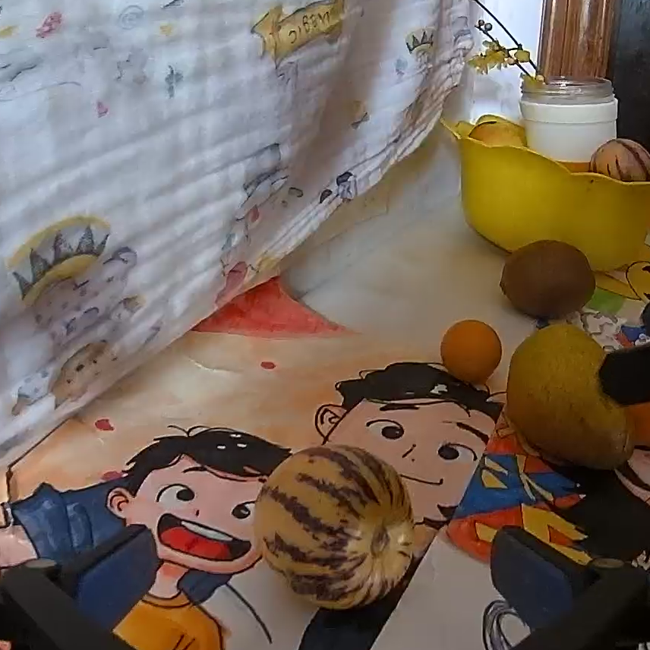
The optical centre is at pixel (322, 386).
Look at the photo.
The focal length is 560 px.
Input: Compute the position of the striped melon relative to the camera in m. Axis convention: x right, y up, z backward.
Output: [0.003, -0.036, -0.150]
Input: I need the 3D location of the mango in the camera's coordinate frame (x right, y up, z backward). What is it in m?
Output: [0.103, -0.006, -0.222]
